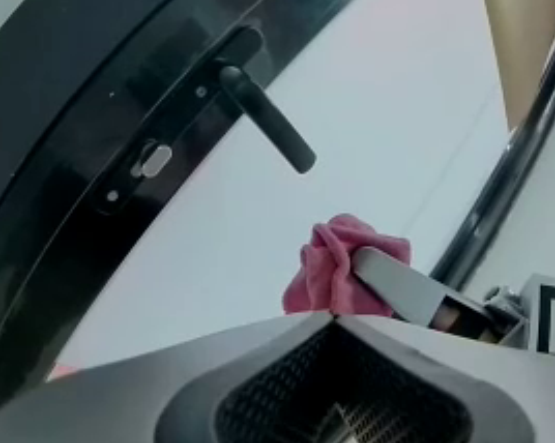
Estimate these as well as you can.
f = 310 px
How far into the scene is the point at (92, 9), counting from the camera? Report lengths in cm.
Approximately 15.7 cm.
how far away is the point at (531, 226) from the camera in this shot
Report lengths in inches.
Approximately 34.8 in.
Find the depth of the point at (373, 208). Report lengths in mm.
Approximately 571 mm.
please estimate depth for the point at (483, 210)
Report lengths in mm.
Approximately 902 mm.
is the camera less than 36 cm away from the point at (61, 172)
Yes.
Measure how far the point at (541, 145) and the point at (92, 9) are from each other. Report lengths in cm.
Approximately 133.4 cm.
